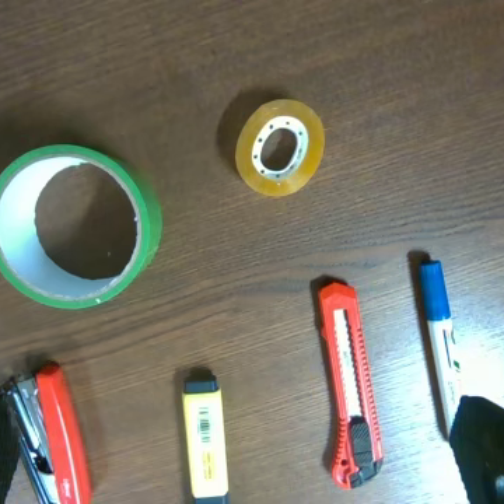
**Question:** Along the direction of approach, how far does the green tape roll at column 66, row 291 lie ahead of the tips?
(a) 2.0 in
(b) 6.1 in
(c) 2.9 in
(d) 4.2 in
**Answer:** b

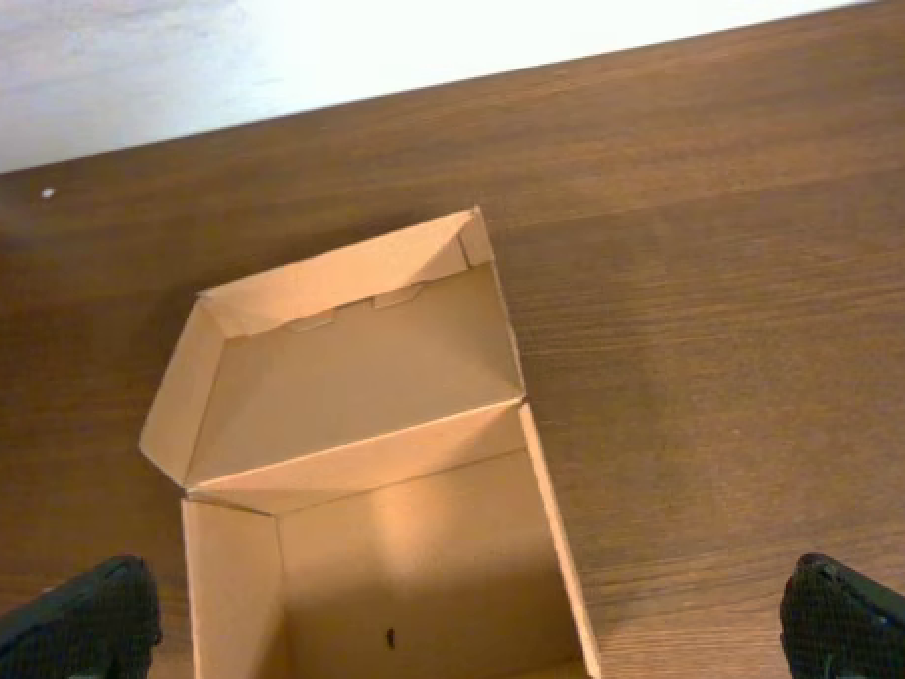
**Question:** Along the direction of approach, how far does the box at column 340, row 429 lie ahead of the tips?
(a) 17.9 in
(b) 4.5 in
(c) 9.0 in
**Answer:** c

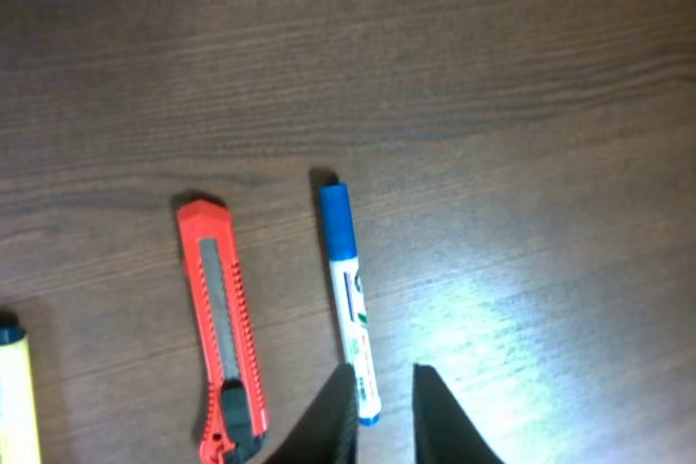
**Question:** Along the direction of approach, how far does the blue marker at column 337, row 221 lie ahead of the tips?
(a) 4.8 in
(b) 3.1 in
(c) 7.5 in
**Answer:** a

